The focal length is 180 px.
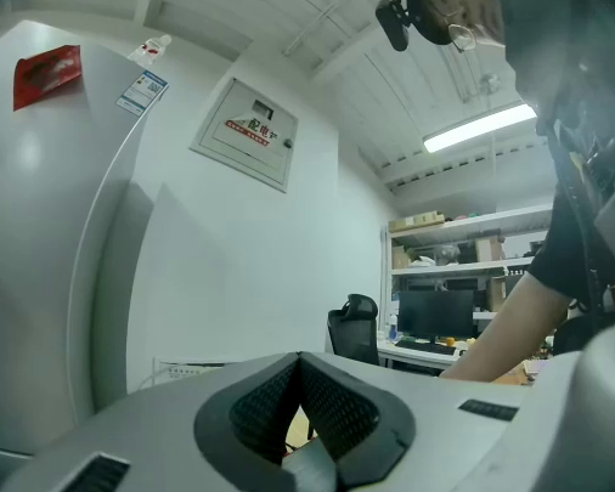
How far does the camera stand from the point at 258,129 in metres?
0.822

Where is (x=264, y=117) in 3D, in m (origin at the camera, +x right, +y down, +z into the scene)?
(-0.221, -0.686, 0.860)

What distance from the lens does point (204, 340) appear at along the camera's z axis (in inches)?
21.04

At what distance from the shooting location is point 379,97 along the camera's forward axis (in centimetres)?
144.4

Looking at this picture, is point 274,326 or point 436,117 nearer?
point 274,326

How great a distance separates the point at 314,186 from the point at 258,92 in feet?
2.068

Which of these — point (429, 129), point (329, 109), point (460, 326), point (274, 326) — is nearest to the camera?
point (274, 326)

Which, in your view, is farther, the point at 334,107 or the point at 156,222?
the point at 334,107

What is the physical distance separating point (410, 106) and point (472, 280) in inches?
80.44

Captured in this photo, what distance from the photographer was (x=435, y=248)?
2.078m

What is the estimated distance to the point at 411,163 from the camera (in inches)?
81.91

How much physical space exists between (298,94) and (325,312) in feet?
4.717

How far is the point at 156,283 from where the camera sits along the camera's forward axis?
471 millimetres

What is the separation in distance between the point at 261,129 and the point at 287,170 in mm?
250

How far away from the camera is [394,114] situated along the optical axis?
1.590 metres

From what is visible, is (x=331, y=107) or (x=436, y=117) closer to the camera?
(x=331, y=107)

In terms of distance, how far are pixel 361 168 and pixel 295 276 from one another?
5.529 ft

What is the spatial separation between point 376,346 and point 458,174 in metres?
2.455

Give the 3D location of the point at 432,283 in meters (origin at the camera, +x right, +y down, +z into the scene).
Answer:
(1.567, 0.450, 2.033)

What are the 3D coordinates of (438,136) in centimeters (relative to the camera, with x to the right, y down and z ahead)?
(109.9, -94.2, 126.5)

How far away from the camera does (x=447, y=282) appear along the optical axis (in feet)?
6.421

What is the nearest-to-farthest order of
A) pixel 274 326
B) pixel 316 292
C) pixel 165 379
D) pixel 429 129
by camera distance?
1. pixel 165 379
2. pixel 274 326
3. pixel 316 292
4. pixel 429 129

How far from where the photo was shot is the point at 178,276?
0.521 metres
